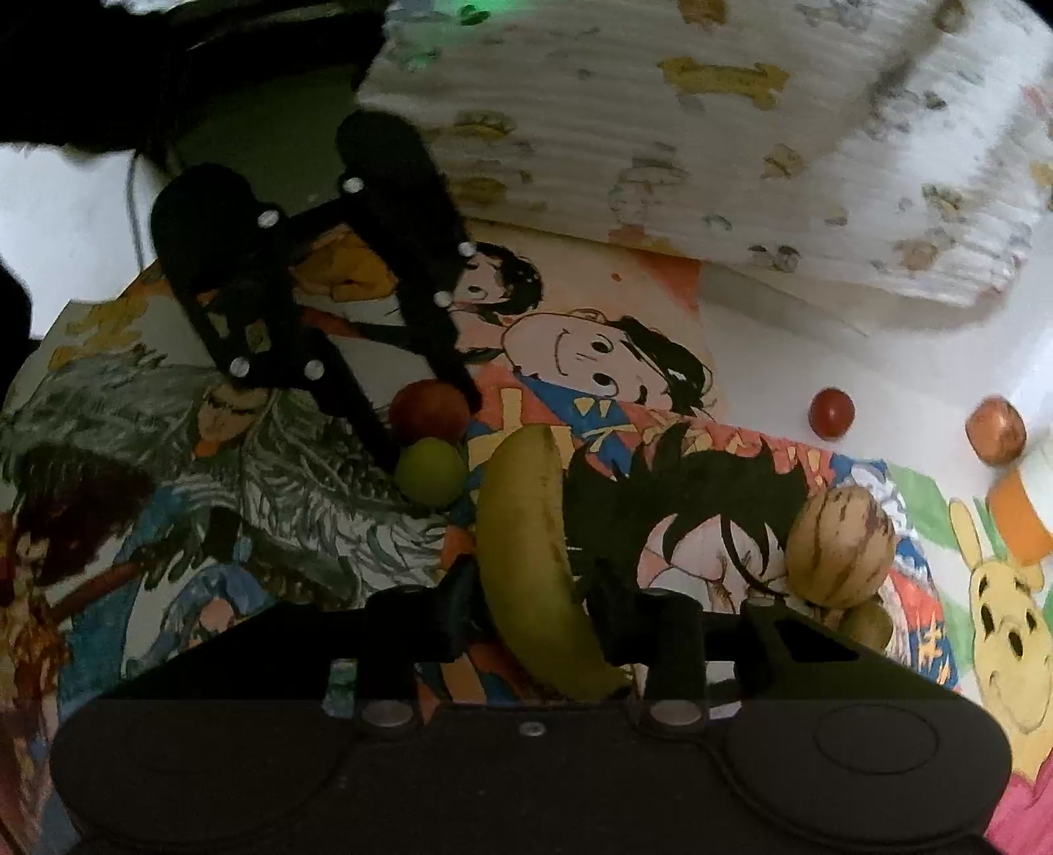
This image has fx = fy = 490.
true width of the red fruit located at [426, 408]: 0.032 meters
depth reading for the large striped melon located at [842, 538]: 0.163 meters
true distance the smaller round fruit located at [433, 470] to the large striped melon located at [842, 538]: 0.159 meters
